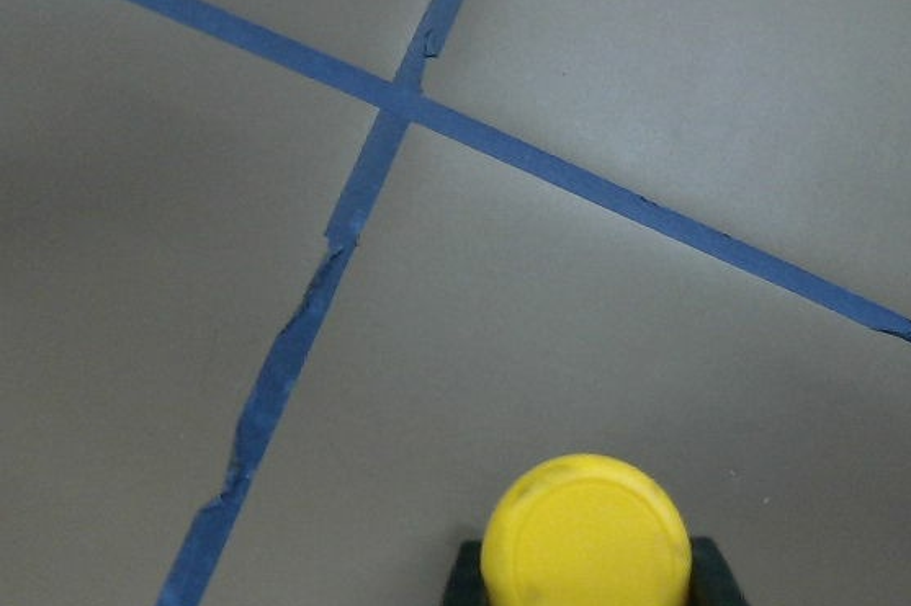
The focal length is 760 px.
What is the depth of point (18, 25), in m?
0.21
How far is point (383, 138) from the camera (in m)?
0.24
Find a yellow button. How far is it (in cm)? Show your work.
Pixel: (586, 548)
Edge pixels: (481, 554), (687, 581)
Span in the image = √((687 − 481)² + (581 − 554)²) = 208 px
True span ≈ 3.8 cm
Depth = focal length × true span ÷ span in the image = 760 × 3.8 ÷ 208 = 13.9 cm
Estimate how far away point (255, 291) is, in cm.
22.0
